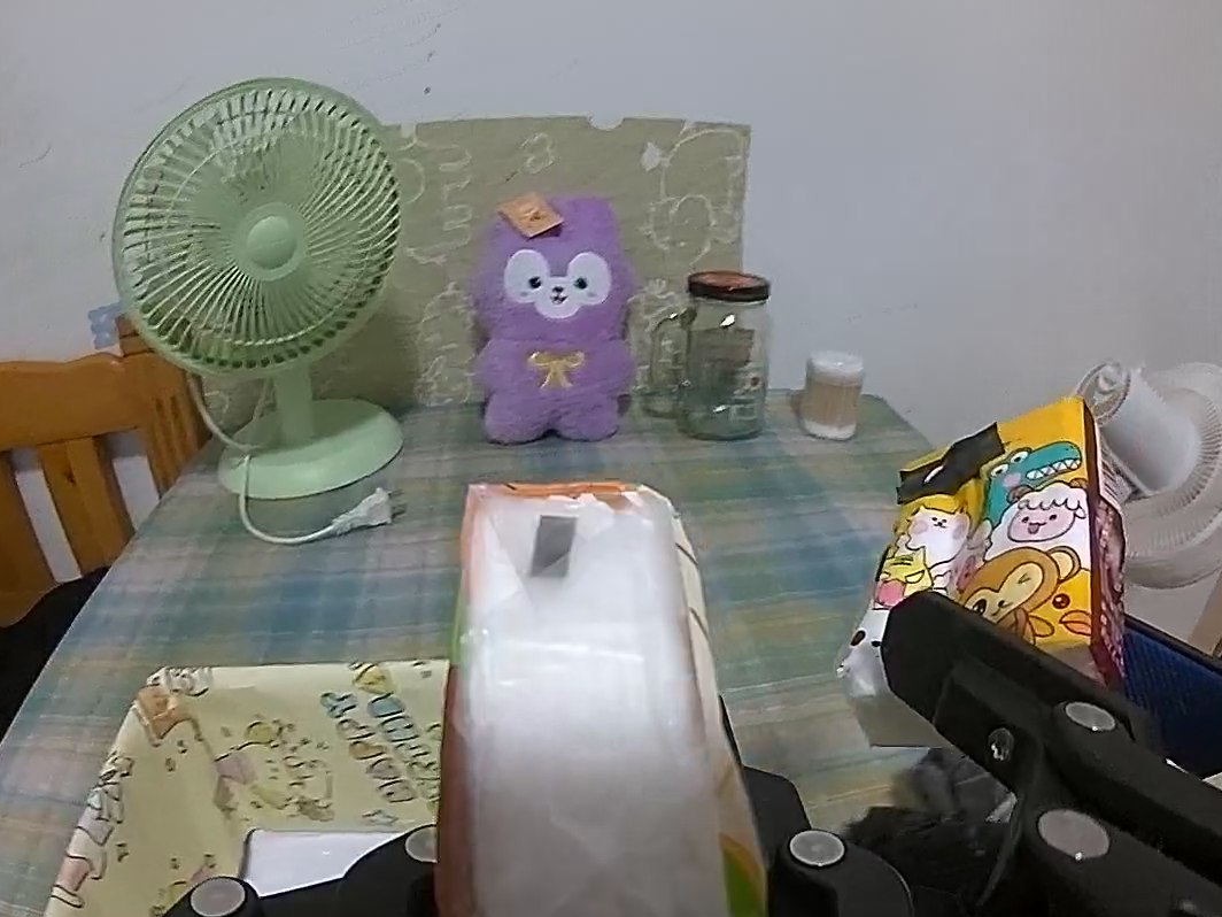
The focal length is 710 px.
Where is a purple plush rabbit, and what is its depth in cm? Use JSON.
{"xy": [551, 297], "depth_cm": 57.9}
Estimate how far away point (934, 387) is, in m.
0.771
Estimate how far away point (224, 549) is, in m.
0.468
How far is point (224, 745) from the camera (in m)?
0.232
